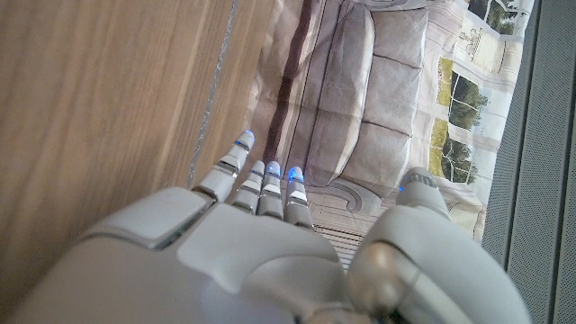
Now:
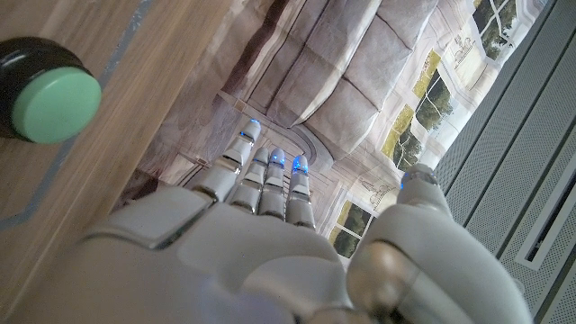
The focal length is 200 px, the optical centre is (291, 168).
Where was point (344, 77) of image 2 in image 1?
[364, 121]
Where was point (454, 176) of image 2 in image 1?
[518, 155]
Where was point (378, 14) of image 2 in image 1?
[375, 54]
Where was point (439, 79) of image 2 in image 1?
[459, 78]
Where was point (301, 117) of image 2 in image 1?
[336, 172]
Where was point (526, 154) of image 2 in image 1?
out of view
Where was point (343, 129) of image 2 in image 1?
[380, 167]
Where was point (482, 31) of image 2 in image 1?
[485, 16]
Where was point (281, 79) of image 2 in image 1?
[307, 147]
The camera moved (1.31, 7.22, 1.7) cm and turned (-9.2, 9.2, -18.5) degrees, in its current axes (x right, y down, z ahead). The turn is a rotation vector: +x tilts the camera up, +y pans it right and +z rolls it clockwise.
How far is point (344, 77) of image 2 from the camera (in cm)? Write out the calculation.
In image 1: (364, 121)
Lens distortion: small, but non-square pixels can throw off triangulation
Depth by eye ≈ 52.0 cm
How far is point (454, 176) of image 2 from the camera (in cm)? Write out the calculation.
In image 1: (518, 155)
Lens distortion: small
Without the rotation = (518, 155) rotated by (9.2, -9.2, 18.5) degrees = (453, 185)
Disparity in y = 185 - 176 = 9 px, too small to triangulate
Depth by eye ≈ 136.2 cm
